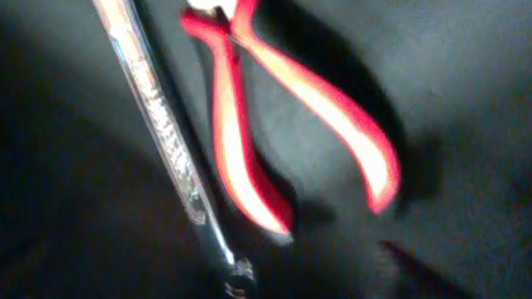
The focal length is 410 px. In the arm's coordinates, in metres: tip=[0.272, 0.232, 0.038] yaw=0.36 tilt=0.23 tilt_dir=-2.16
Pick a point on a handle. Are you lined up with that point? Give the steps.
Handle: at (259, 200)
Where the gripper would land: (231, 166)
Error right in the picture ≈ 0.009 m
Error up in the picture ≈ -0.012 m
Picture right, in the arm's axes = (cos(yaw), sin(yaw)) = (cos(0.36), sin(0.36)) = (0.936, 0.352)
Picture up, in the arm's axes = (-sin(yaw), cos(yaw)) = (-0.352, 0.936)
Move = error right × picture right + error up × picture up = 0.009 × (0.936, 0.352) + (-0.012) × (-0.352, 0.936) = (0.013, -0.008) m
New position = tip + move = (0.272, 0.232) + (0.013, -0.008) = (0.285, 0.224) m
Distance to move = √(0.013² + (-0.008)²) = 0.015 m
Lined up (within 0.02 m)? 0.015 < 0.02, so yes
